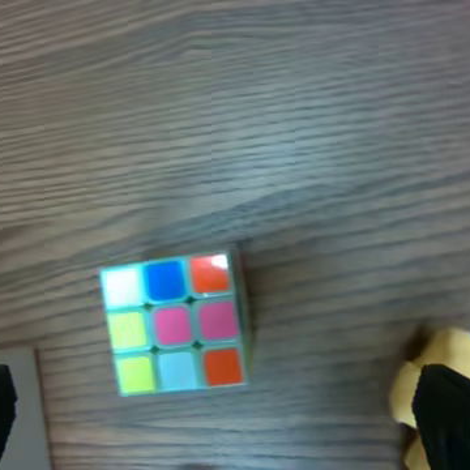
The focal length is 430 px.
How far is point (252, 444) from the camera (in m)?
0.23
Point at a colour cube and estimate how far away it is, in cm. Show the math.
Position in the image: (175, 298)
Edge pixels: (169, 259), (186, 390)
Apparent span = √((186 - 169)² + (390 - 259)²) = 132 px
Actual span ≈ 5.5 cm
Depth = focal length × actual span / apparent span = 430 × 5.5 / 132 = 17.9 cm
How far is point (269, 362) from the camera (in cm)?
22.7
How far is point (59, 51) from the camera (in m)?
0.24
